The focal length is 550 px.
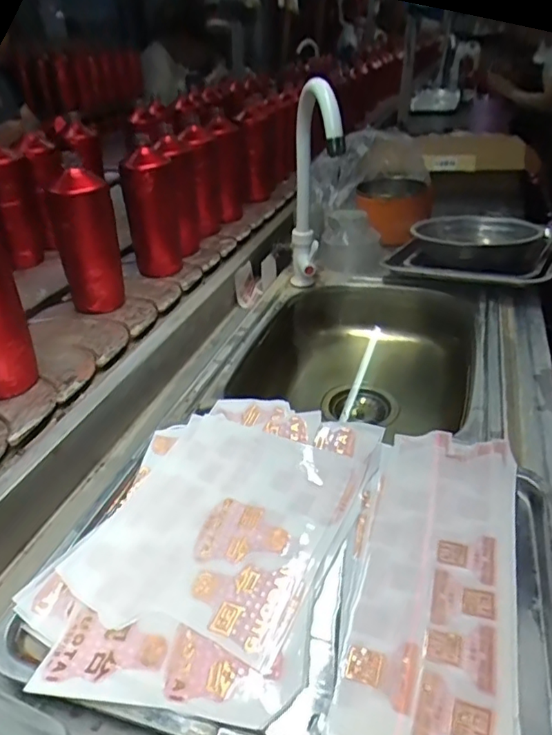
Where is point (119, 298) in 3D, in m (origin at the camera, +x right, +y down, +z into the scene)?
(-0.227, -0.100, 0.799)

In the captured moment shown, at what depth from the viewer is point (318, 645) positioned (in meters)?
0.380

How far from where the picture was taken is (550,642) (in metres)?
0.353

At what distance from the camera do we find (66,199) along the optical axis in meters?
0.713

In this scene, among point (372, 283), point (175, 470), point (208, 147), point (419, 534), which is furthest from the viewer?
point (208, 147)

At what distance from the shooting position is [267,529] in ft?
1.524

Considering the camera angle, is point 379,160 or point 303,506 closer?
point 303,506

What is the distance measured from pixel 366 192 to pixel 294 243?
23.3cm

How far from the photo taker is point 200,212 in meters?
1.031

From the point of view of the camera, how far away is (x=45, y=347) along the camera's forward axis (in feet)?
2.338

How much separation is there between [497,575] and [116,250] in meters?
0.623

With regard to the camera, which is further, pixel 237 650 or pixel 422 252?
pixel 422 252

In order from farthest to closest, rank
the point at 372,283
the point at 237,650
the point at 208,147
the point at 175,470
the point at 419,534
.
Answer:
the point at 208,147
the point at 372,283
the point at 175,470
the point at 419,534
the point at 237,650

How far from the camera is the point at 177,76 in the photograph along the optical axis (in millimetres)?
2463

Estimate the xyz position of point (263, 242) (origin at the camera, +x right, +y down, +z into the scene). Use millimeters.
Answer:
(-22, -218, 958)

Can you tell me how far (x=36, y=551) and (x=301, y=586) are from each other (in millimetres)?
259

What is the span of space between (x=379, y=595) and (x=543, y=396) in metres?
0.315

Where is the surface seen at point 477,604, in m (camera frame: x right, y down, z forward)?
(0.144, 0.169, 0.392)

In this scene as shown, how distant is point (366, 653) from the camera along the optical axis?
1.210 ft

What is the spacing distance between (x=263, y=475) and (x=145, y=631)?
176 millimetres

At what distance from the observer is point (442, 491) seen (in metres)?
0.483

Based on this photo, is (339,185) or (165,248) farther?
(339,185)

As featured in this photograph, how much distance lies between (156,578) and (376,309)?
618mm
